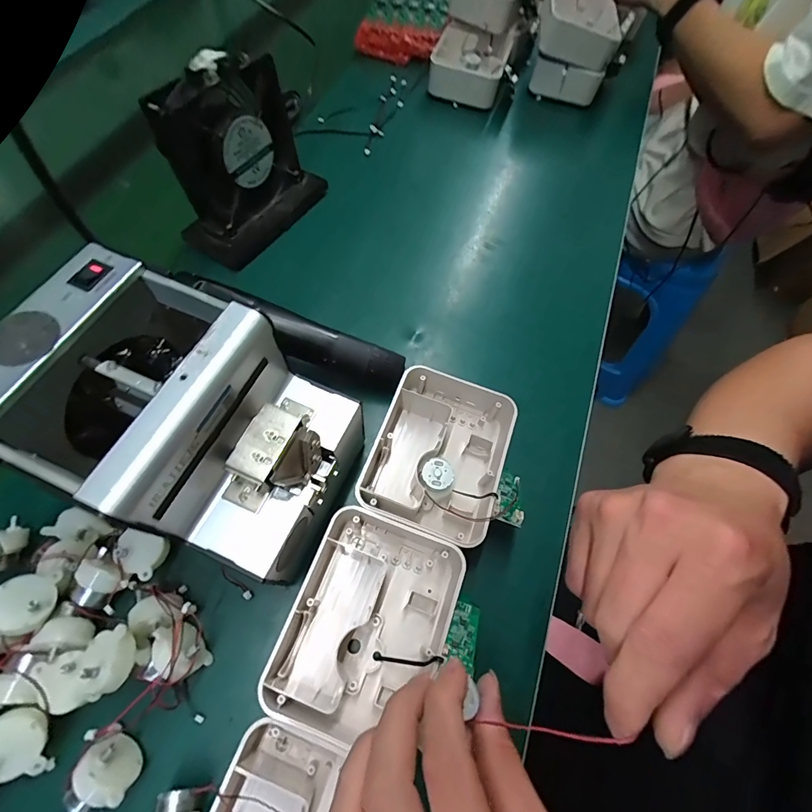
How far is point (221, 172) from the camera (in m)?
0.368
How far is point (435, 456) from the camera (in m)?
0.305
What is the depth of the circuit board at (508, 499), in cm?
31.2
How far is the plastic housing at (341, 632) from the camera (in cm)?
27.0
